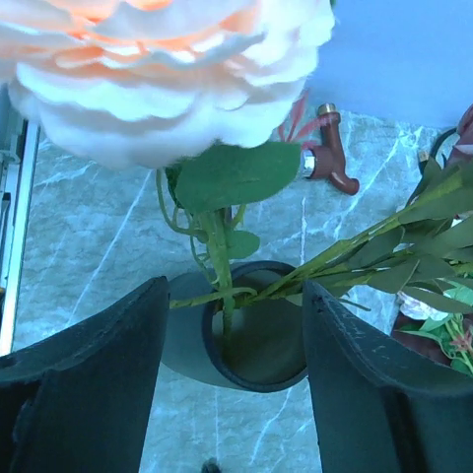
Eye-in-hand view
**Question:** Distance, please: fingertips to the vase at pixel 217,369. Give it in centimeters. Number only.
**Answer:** 8.3

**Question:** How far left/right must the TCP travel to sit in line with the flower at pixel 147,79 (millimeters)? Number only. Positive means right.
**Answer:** -15

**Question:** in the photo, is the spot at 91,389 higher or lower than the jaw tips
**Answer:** lower

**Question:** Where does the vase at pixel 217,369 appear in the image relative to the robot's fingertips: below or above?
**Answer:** below

